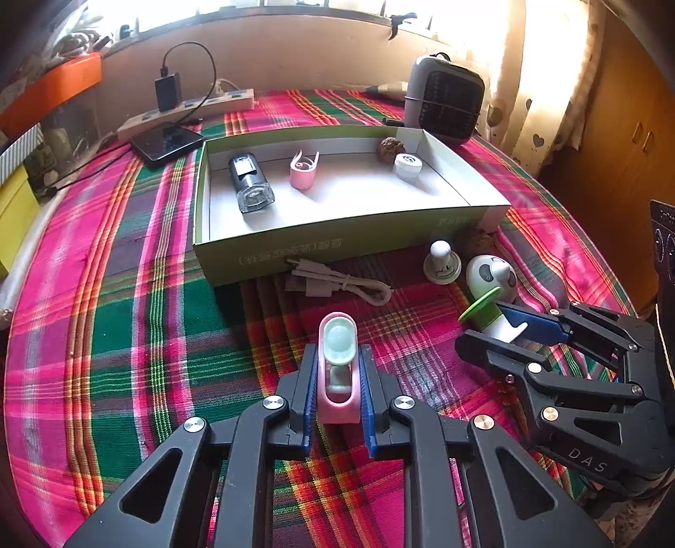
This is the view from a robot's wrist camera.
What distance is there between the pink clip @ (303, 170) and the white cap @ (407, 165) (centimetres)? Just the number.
9.9
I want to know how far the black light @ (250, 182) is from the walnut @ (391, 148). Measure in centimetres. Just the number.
14.9
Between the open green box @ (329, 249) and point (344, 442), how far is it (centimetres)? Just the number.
10.4
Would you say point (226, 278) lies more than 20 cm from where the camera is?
no
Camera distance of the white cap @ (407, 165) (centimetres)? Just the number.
22.3
